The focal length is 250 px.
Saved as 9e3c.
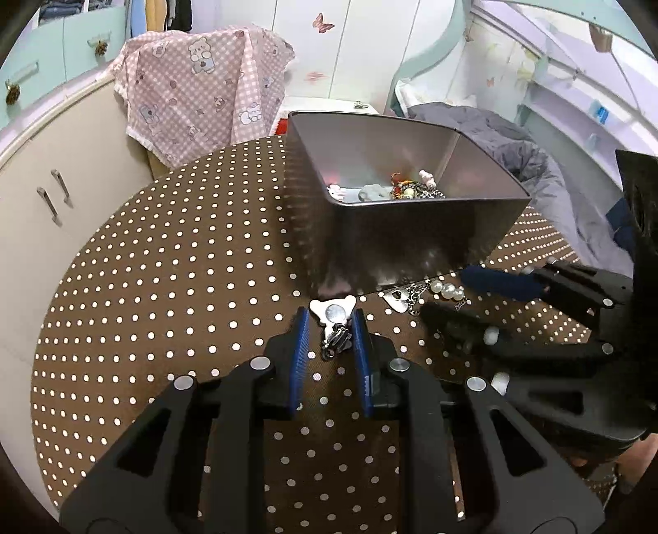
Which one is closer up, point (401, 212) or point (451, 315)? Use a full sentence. Measured from the camera, the closer of point (401, 212) and point (451, 315) is point (401, 212).
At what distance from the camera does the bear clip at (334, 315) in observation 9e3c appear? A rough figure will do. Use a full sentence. Measured from the camera, the bear clip at (334, 315) in observation 9e3c is 128 millimeters away.
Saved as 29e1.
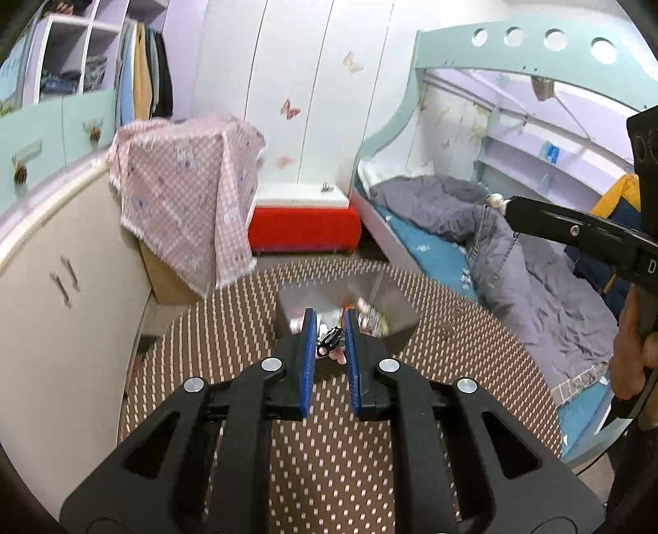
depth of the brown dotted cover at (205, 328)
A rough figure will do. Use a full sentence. The brown dotted cover at (205, 328) sits 278 millimeters from the camera.
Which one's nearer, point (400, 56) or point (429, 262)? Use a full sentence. Of point (400, 56) and point (429, 262), the one in front from the camera's view is point (429, 262).
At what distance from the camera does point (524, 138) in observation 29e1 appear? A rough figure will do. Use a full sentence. As far as I can tell, point (524, 138) in observation 29e1 is 1353 millimeters from the camera.
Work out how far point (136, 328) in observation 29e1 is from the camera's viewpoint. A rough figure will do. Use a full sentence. Point (136, 328) in observation 29e1 is at a depth of 844 millimeters.
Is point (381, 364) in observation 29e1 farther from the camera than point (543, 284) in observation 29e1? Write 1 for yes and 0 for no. 0
